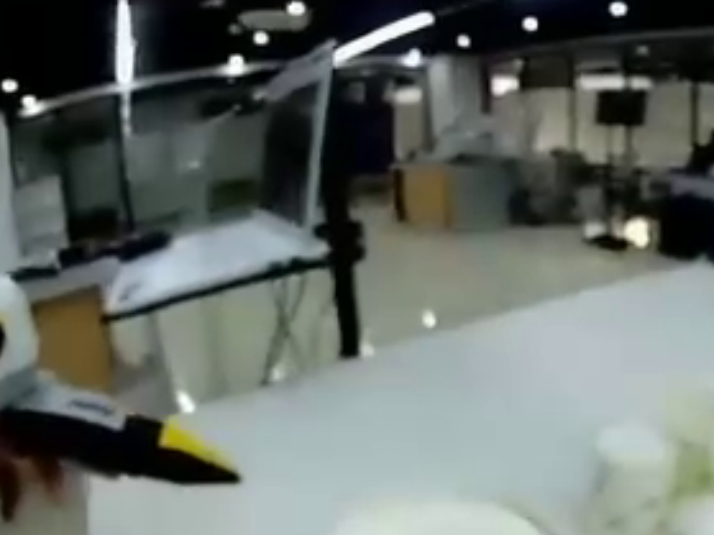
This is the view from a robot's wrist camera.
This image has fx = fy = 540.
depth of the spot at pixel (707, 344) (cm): 63.0
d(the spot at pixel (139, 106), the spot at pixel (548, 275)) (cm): 522.0
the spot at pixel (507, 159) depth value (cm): 575.5
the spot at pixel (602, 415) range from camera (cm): 48.8
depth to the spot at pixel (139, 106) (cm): 622.0
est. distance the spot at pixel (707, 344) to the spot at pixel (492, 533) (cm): 70.1
